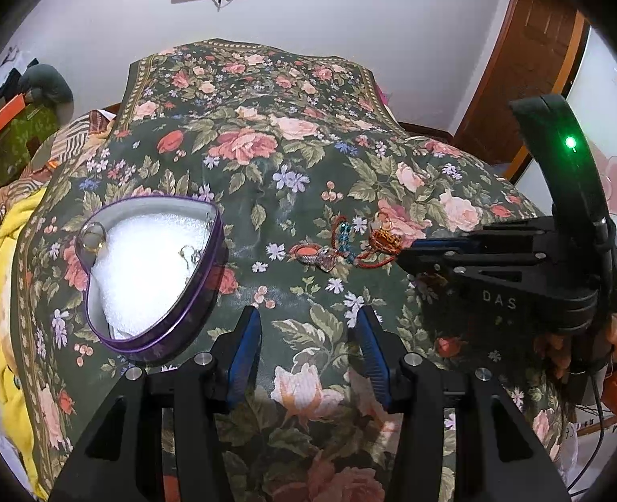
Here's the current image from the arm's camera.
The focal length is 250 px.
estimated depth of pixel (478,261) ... 5 in.
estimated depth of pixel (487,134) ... 57 in.
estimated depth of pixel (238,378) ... 3 in.
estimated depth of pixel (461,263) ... 5 in.
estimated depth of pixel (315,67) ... 23 in.
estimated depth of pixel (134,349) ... 3 in.
